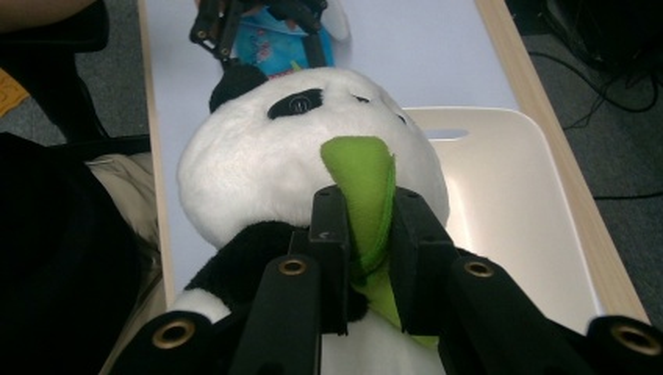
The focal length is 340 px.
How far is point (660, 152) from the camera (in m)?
1.53
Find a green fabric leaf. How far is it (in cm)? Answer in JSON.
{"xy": [363, 205], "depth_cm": 9.7}
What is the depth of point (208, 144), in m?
0.14
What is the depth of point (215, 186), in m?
0.13
